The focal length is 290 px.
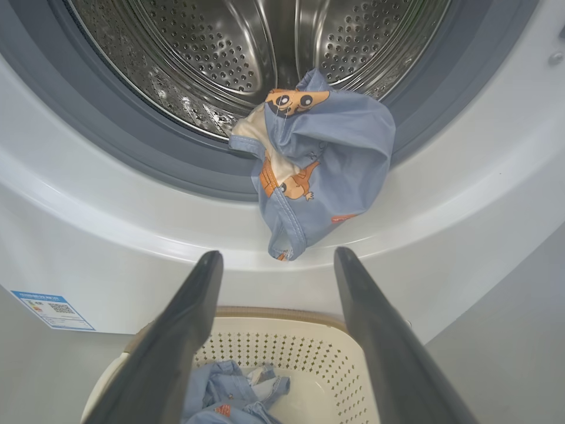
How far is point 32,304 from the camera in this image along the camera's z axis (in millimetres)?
358

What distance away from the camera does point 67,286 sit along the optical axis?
32.5cm

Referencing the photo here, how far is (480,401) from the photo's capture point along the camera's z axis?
0.412m

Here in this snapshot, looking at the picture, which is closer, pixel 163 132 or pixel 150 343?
pixel 150 343

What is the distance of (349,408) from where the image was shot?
37.2cm

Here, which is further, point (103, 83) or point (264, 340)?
point (264, 340)

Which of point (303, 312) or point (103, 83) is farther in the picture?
point (303, 312)

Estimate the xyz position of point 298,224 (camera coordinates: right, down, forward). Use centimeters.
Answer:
(1.1, 1.0, 21.5)

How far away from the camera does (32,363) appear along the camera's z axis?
16.08 inches

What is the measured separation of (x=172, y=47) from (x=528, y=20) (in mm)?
491

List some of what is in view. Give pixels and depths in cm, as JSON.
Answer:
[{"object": "hanging fabric", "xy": [321, 159], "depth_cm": 20.9}, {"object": "steel drum", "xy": [215, 53], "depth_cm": 49.1}]

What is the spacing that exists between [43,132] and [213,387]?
0.355m

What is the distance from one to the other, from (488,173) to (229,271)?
250mm

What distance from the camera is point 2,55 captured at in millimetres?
169

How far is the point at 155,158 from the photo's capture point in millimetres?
226

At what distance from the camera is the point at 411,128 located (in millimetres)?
199

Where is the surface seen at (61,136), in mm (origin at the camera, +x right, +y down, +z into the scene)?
(-164, -56, 207)

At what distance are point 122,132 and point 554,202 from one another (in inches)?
13.71
